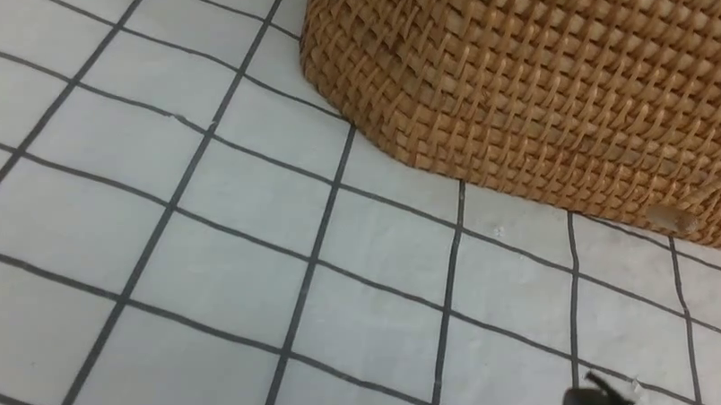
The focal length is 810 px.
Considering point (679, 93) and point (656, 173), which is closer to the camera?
point (679, 93)

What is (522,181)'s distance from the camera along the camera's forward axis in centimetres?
31.2

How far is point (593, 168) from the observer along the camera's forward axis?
30.7cm

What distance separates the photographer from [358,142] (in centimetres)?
30.9

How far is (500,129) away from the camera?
295 millimetres

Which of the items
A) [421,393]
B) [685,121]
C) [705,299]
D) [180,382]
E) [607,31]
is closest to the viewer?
[180,382]

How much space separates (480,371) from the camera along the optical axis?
250mm

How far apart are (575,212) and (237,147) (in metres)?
0.14

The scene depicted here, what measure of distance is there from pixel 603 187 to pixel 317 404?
0.504ft

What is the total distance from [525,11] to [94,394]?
0.570 feet

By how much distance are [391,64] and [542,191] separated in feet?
0.26

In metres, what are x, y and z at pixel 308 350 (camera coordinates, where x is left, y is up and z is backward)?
(0.015, -0.043, -0.234)

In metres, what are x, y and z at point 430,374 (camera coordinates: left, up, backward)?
(-0.021, -0.052, -0.243)

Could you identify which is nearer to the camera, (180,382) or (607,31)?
(180,382)

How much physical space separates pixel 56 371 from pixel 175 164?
8.6cm

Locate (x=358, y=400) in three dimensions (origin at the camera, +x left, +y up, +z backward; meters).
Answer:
(0.001, -0.056, -0.227)

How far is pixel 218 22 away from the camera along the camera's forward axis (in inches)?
13.05

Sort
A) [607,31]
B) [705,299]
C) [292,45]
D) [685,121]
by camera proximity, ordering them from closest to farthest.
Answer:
[607,31], [685,121], [705,299], [292,45]

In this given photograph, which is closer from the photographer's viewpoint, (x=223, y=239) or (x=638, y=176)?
(x=223, y=239)

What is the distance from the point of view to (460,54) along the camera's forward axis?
275 millimetres

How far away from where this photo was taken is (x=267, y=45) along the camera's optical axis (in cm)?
33.2

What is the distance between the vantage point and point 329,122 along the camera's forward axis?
12.27 inches
